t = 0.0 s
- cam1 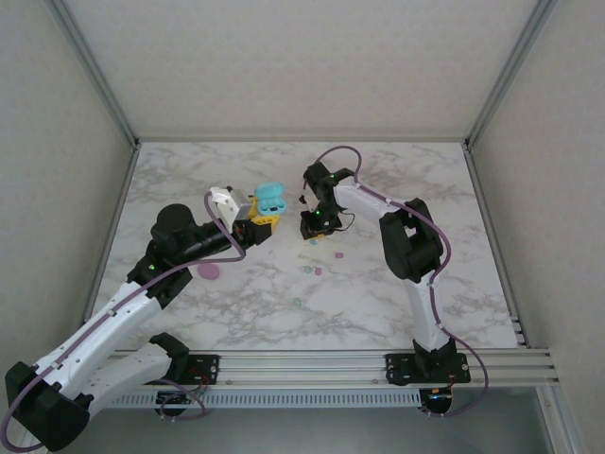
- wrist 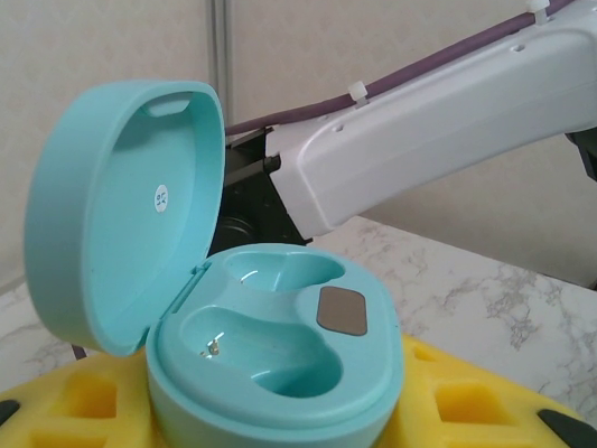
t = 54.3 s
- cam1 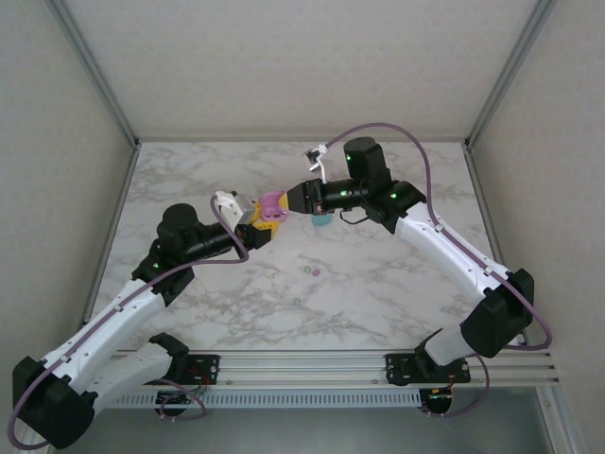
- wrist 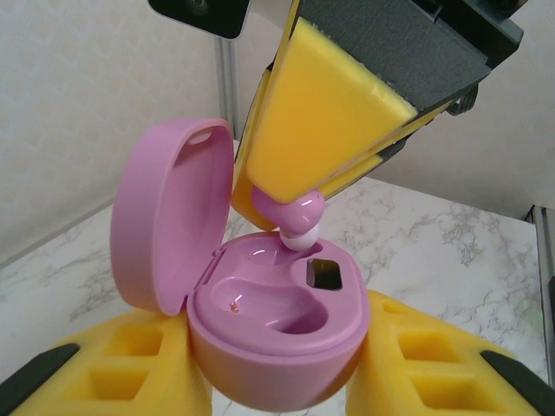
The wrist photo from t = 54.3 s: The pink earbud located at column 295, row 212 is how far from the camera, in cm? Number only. 8.8
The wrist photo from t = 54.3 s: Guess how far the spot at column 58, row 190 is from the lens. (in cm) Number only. 58.0
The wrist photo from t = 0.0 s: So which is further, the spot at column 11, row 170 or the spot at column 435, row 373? spot at column 11, row 170
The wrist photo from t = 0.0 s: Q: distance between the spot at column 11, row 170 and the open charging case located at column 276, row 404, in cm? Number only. 63.5
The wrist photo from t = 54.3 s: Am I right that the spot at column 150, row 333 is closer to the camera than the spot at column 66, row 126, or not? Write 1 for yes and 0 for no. 1
